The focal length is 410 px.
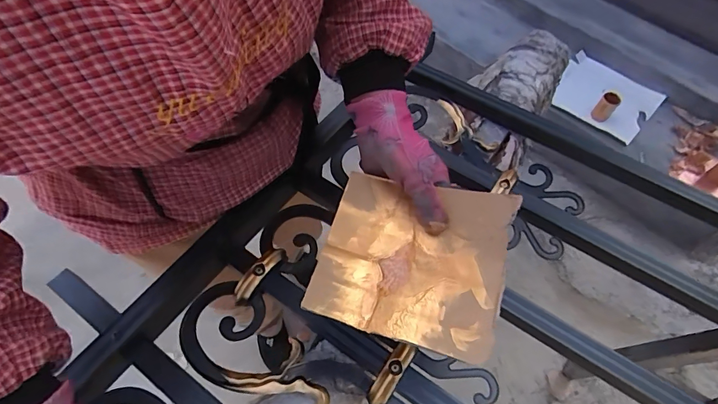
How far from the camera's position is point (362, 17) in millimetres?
360

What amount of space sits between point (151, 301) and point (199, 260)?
64 mm

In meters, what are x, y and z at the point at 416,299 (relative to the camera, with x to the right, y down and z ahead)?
(0.048, 0.081, 0.346)

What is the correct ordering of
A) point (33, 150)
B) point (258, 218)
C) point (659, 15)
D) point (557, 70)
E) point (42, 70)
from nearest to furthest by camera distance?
point (42, 70)
point (33, 150)
point (258, 218)
point (557, 70)
point (659, 15)

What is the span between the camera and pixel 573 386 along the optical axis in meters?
1.097

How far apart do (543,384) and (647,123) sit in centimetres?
82.2

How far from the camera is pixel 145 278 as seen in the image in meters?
1.222

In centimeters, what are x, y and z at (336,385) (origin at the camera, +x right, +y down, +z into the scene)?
(-2.3, 19.2, 43.3)

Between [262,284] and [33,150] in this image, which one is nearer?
[33,150]

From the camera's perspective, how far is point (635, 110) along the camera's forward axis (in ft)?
4.082

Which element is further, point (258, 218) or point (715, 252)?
point (715, 252)

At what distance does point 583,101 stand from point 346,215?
3.997 ft

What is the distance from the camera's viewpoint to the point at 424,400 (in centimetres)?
40.4

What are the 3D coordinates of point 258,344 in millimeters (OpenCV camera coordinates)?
(-267, 378, 1096)

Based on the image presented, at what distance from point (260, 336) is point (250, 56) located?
946 mm

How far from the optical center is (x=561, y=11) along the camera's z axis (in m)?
1.462

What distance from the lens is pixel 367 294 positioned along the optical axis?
1.146ft

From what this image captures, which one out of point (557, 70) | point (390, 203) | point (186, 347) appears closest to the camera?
point (390, 203)

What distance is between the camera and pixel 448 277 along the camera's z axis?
35.0 cm

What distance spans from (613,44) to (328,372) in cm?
146.6

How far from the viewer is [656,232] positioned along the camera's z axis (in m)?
1.299

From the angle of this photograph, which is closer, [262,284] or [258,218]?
[262,284]

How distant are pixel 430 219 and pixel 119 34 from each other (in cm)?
25.9
